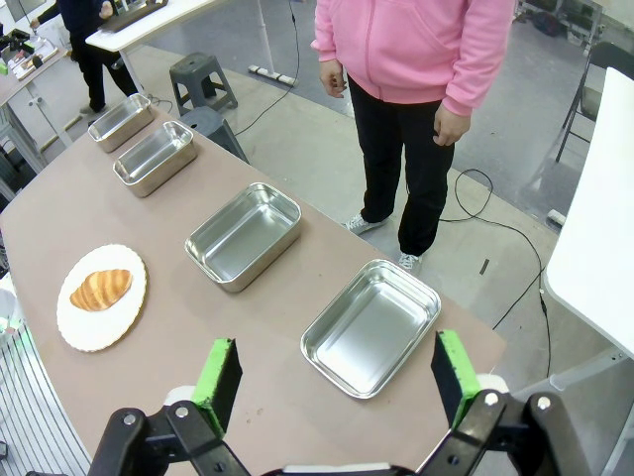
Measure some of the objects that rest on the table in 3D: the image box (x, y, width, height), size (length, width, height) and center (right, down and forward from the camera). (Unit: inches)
1. shallow metal tray: [301, 260, 140, 139]; [7.0, 5.1, 1.9]; [3.0, 5.0, 19.3] in
2. shallow metal tray: [185, 183, 116, 109]; [7.4, 5.5, 2.1]; [-4.6, -0.1, 23.5] in

